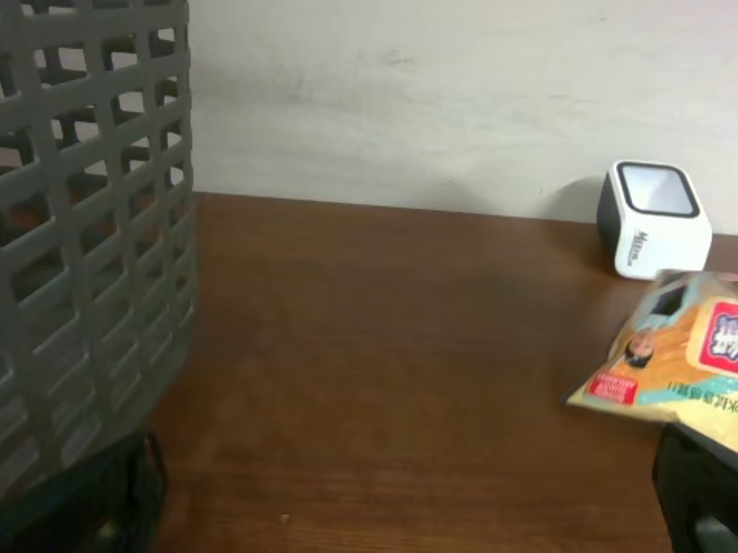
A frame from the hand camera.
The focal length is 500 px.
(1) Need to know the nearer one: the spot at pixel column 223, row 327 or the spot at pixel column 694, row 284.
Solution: the spot at pixel column 694, row 284
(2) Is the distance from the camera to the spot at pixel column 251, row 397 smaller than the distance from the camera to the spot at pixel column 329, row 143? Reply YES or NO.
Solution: YES
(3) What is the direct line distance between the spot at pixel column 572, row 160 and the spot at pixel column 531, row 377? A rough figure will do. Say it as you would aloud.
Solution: thirty-two centimetres
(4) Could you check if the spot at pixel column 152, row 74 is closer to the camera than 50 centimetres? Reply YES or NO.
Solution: YES
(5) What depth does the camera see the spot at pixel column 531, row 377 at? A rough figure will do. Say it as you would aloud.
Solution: thirty-six centimetres
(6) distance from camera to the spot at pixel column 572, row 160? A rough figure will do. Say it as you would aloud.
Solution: fifty-eight centimetres
